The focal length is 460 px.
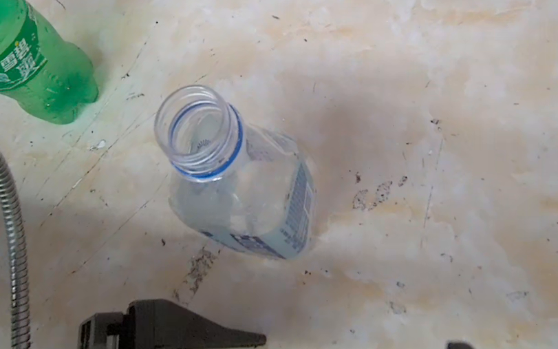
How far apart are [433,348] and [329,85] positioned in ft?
0.573

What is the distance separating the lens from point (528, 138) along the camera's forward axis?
301 mm

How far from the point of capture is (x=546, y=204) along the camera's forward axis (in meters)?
0.287

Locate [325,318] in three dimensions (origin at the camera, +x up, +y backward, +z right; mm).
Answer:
(-81, -297, 29)

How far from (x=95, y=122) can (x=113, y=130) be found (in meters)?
0.019

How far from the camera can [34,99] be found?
340 millimetres

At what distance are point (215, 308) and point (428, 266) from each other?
0.138 metres

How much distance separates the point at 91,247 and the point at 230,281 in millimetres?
110

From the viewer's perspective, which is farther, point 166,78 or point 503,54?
point 166,78

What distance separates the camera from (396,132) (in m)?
0.321

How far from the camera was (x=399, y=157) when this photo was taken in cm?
31.5

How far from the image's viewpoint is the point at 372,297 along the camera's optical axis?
0.294 metres

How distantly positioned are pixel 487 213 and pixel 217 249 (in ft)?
0.578

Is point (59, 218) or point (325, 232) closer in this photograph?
point (325, 232)

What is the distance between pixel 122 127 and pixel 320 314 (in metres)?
0.205

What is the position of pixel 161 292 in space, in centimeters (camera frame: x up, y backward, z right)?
(-7.3, -32.5, -8.0)

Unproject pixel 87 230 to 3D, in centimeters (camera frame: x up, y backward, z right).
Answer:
(-3.7, -35.1, -14.2)

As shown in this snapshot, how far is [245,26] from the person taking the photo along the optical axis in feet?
1.229

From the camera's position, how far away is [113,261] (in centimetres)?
33.9

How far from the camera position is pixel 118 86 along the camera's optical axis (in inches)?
15.11
